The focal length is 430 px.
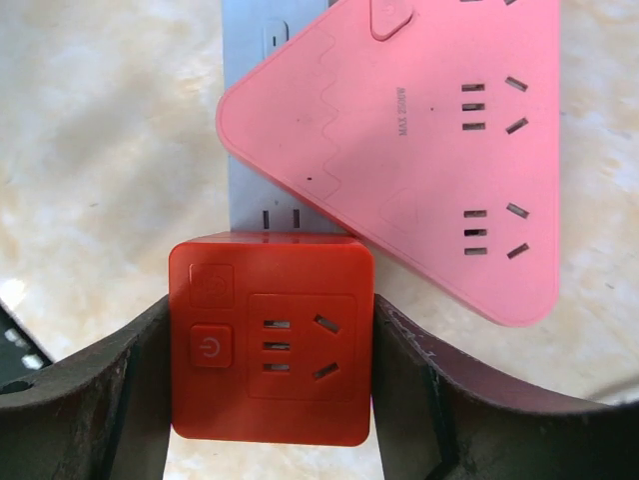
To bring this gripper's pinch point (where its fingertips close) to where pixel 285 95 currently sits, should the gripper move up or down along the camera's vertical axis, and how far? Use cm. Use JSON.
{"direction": "up", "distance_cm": 7.1}

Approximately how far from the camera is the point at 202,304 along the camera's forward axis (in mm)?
120

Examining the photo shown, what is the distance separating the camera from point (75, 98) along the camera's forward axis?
209 mm

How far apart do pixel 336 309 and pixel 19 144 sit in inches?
7.84

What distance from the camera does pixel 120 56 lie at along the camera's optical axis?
0.677ft

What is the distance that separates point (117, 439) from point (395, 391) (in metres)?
0.064

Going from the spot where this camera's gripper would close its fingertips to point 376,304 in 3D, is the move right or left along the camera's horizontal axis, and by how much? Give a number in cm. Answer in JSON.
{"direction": "right", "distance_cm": 3.2}

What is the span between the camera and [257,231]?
0.569 feet

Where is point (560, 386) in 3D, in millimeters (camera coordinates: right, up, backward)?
(110, -67, -204)

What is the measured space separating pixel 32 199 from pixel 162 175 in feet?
0.242

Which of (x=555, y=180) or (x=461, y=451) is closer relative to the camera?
(x=461, y=451)

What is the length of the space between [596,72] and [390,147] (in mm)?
114

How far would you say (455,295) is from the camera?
0.488 feet

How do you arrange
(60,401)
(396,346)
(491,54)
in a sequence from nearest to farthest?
(60,401), (396,346), (491,54)

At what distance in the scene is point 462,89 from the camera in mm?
146

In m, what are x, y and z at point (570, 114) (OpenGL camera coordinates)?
(0.109, 0.055, -0.195)

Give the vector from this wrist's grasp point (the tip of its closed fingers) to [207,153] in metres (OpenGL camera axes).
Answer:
(-0.040, 0.063, -0.059)

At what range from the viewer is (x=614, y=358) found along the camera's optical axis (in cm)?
20.1

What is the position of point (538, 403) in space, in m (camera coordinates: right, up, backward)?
(0.032, -0.024, -0.065)

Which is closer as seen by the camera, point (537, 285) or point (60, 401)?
point (60, 401)

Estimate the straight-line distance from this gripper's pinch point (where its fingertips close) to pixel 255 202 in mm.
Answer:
47

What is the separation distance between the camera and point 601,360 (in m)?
0.202

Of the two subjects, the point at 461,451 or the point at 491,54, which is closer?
the point at 461,451

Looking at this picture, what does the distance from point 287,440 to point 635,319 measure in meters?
0.169

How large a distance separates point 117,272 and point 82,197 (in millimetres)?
43

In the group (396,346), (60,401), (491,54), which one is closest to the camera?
(60,401)

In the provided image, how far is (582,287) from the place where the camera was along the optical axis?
0.200 metres
